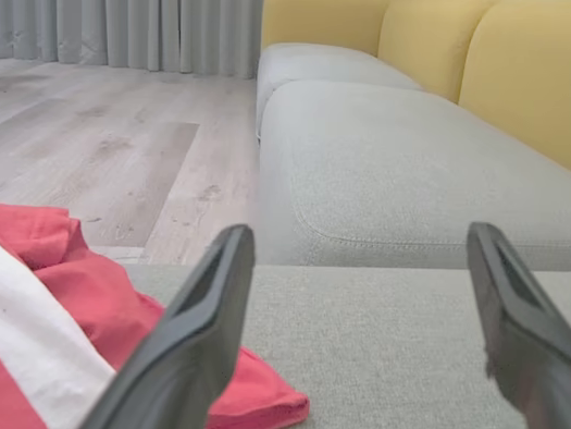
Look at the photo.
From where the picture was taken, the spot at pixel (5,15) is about 346.1 centimeters away.
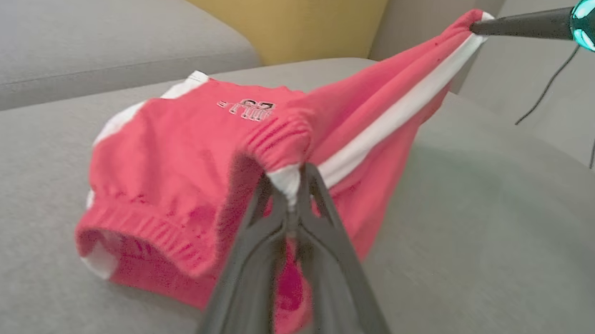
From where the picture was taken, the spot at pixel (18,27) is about 46.2 centimeters away.
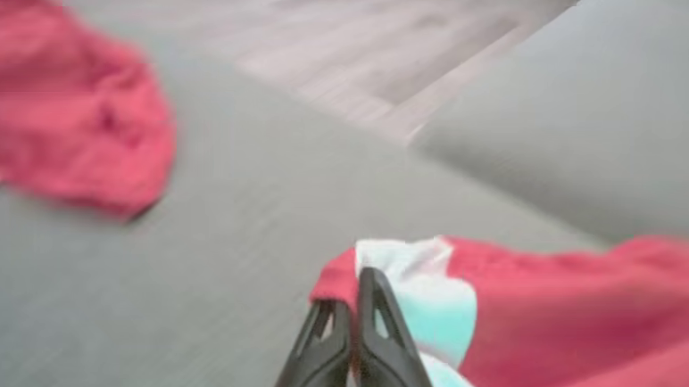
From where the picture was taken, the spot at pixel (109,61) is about 31.4 centimeters away.
